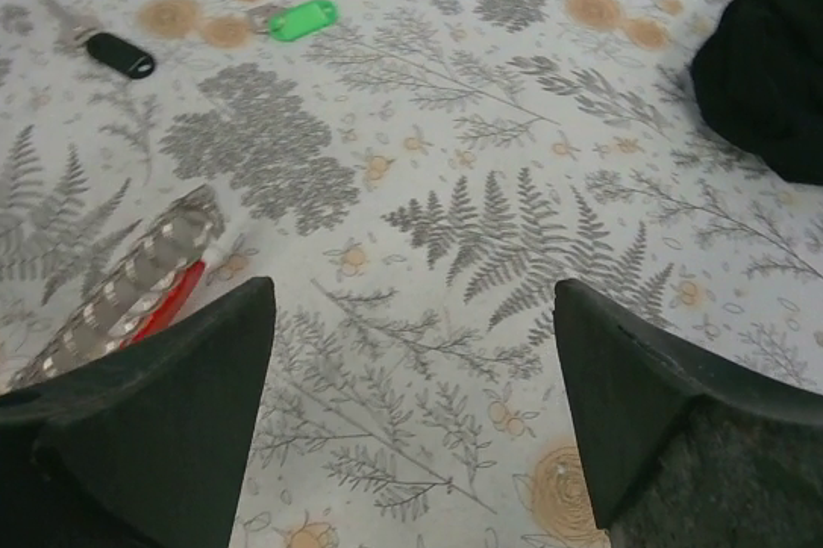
In the camera's view, should the gripper head left or right to get from the black pouch to the green key at x=302, y=17?

left

Which way, leftward or rightward in the camera's view, must the black pouch be slid to knock into the green key at x=302, y=17?

leftward

